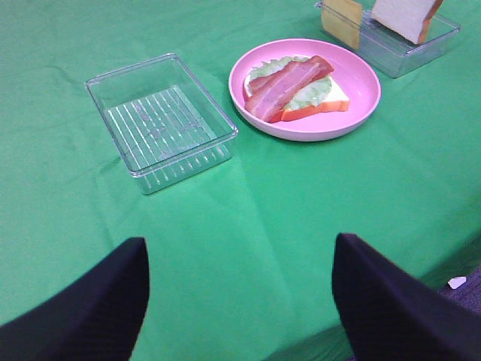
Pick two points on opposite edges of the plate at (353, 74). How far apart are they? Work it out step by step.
Real span: about 20.7 cm
Opposite edges: (229, 89), (380, 89)
Span in pixels = 380 - 229 = 151 px
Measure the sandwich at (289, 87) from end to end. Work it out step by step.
Real span: about 13.0 cm
Opposite edges: (244, 96), (334, 80)
Span in pixels = sqrt((334 - 244)^2 + (96 - 80)^2) = 91 px
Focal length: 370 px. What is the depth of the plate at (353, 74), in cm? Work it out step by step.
Distance from the camera = focal length * real span / span in pixels = 370 * 20.7 / 151 = 50.7 cm
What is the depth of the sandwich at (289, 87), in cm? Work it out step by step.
Distance from the camera = focal length * real span / span in pixels = 370 * 13.0 / 91 = 52.9 cm
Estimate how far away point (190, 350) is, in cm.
32.9
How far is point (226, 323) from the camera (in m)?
0.343
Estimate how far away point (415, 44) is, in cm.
63.0
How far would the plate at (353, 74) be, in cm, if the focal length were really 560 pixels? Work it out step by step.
Distance from the camera = focal length * real span / span in pixels = 560 * 20.7 / 151 = 76.8 cm
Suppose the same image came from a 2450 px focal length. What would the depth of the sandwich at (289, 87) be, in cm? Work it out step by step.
Distance from the camera = focal length * real span / span in pixels = 2450 * 13.0 / 91 = 350.0 cm
